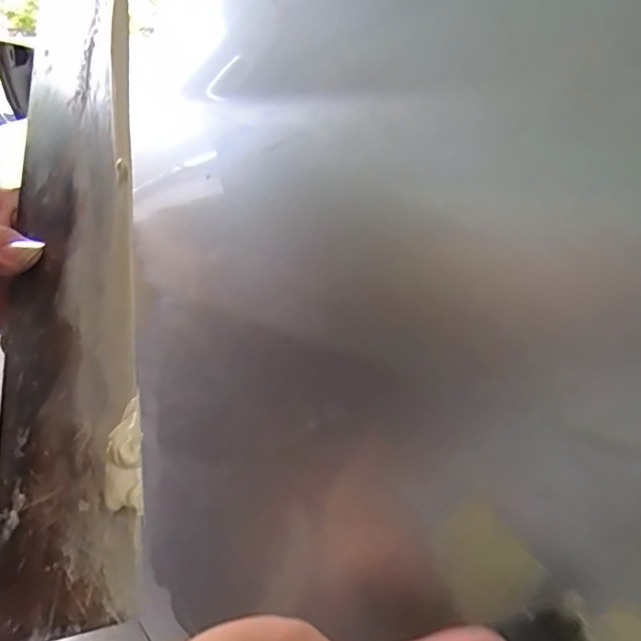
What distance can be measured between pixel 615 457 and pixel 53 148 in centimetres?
28.4

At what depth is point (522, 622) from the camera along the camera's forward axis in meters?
0.173

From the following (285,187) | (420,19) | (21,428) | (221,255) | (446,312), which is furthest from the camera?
(221,255)

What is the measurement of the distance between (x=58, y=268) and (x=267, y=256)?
17.7 cm

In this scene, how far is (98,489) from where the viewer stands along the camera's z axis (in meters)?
0.180

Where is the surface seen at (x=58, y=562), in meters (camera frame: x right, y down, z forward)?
(-0.089, 0.082, 0.182)

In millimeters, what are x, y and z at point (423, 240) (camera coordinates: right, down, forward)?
(59, -46, 304)

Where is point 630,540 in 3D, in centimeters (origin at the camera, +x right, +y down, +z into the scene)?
(9.6, 6.8, 17.1)

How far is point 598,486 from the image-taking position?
0.566 ft

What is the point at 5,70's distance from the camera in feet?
2.726

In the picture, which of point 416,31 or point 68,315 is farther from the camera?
point 416,31

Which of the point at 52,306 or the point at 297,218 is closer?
the point at 52,306

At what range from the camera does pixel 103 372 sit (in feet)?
0.635

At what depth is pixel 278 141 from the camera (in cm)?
36.4

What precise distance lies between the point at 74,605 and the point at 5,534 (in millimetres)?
53

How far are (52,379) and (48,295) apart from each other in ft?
0.133

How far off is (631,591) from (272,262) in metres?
0.285

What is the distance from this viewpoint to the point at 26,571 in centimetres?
19.1

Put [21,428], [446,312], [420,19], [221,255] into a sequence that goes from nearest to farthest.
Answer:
1. [21,428]
2. [420,19]
3. [446,312]
4. [221,255]

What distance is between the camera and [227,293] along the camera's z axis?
0.409 meters

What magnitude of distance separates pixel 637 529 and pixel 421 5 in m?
0.230

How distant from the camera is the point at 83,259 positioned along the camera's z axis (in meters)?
0.223

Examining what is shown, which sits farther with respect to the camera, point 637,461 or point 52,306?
point 52,306
